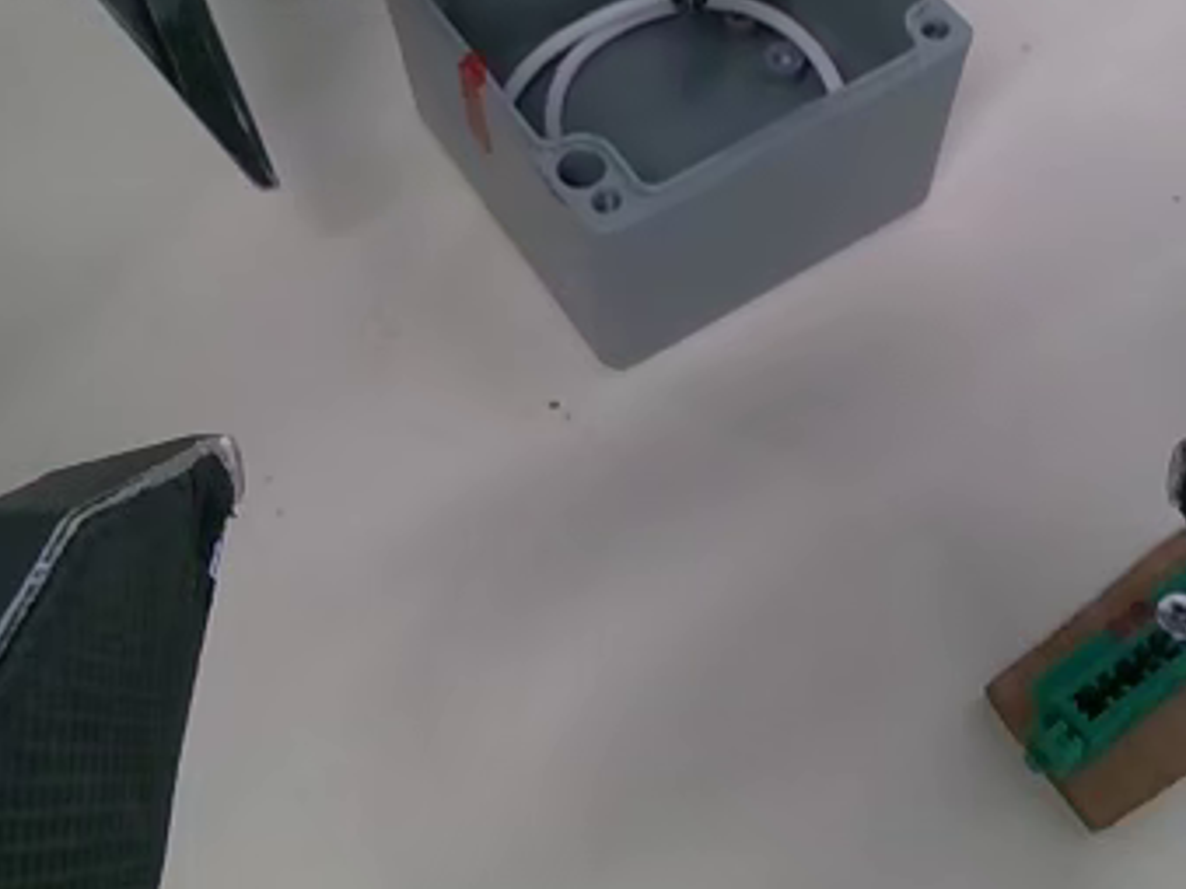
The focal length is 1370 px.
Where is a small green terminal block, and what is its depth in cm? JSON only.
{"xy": [1110, 684], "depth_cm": 19.3}
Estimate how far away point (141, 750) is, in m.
0.084
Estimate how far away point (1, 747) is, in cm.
6.6
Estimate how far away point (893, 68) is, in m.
0.215
